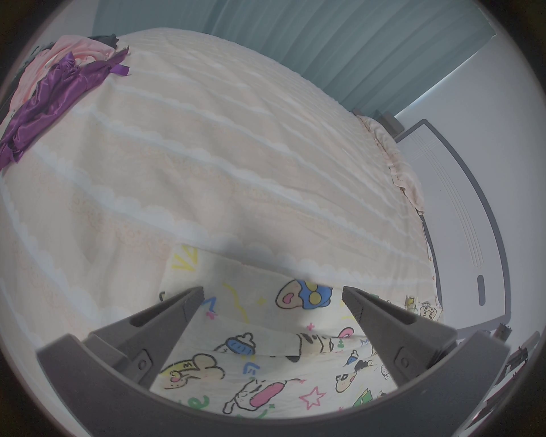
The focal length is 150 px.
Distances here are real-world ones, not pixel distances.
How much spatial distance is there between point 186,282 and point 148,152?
0.125 meters

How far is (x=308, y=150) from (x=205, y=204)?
199 millimetres

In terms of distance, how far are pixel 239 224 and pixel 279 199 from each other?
0.057 m

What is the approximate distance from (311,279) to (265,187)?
10.7 centimetres

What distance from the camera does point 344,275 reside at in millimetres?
164

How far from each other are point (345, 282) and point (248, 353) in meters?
0.133

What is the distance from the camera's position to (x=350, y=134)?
0.466m

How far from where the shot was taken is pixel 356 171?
1.040ft

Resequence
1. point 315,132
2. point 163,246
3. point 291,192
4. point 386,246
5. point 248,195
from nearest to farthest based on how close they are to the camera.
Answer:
1. point 163,246
2. point 248,195
3. point 291,192
4. point 386,246
5. point 315,132

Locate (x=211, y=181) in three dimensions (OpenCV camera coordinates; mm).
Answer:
(-56, -35, 129)

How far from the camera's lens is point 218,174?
0.136m

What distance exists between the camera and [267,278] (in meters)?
0.116

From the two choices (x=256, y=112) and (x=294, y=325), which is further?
(x=256, y=112)

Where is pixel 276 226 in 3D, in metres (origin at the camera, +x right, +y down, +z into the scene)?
(0.004, 0.007, 0.144)

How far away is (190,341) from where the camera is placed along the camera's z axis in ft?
0.228

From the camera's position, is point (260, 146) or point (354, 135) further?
point (354, 135)

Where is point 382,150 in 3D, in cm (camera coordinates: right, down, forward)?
(62.8, -38.6, 66.5)

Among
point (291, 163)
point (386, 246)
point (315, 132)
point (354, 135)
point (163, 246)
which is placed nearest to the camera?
point (163, 246)

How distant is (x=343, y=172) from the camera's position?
27.4 cm

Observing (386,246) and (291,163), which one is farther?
(386,246)

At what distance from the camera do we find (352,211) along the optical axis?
23.0 centimetres

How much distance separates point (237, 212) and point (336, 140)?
1.155ft

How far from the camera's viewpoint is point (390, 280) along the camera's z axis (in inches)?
8.68
